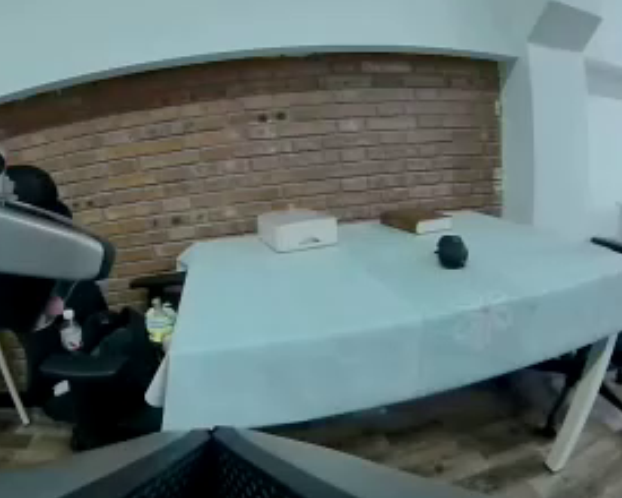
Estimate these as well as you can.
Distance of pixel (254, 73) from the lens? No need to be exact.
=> ~48 in
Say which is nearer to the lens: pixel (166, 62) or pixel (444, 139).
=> pixel (166, 62)
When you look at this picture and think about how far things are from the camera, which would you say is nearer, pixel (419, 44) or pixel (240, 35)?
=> pixel (240, 35)
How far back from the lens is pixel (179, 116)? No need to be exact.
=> ~47 in
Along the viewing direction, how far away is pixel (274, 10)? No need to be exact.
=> ~42 in
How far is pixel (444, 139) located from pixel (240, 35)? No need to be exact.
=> ~38 in
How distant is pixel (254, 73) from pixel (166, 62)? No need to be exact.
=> ~13 in
